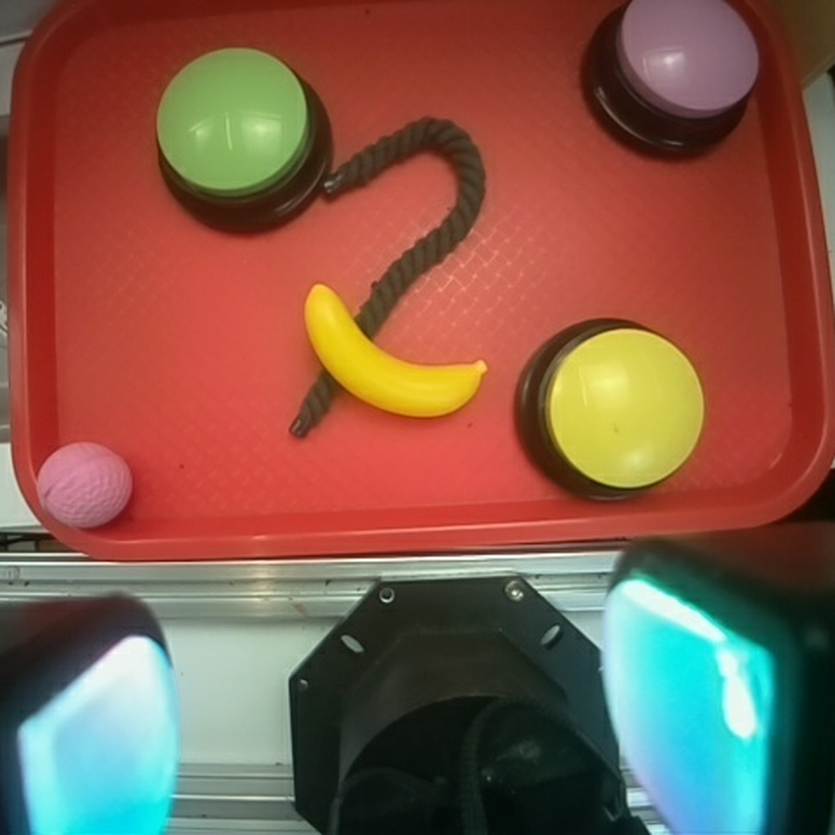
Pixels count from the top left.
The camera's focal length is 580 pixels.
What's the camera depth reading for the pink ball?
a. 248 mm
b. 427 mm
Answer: a
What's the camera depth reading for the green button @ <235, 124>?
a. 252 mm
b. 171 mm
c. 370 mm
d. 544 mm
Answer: a
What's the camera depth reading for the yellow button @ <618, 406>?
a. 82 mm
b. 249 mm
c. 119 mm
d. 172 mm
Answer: b
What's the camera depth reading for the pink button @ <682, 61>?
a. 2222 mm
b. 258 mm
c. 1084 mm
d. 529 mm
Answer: b
